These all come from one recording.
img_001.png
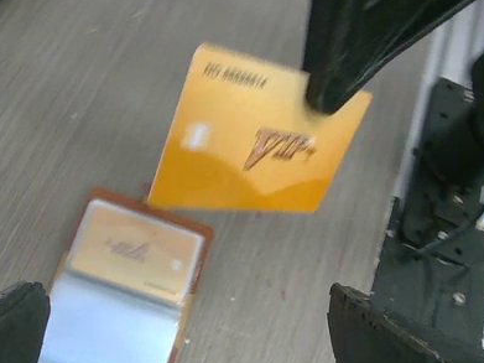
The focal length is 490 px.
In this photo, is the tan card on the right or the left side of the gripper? Left.
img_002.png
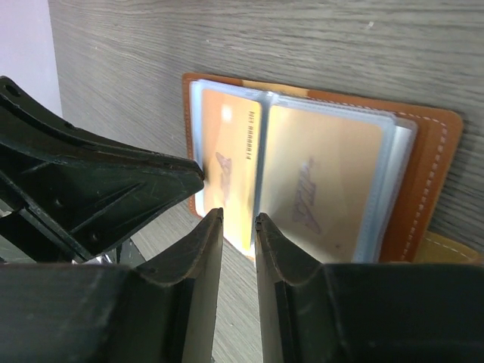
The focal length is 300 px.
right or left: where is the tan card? Right.
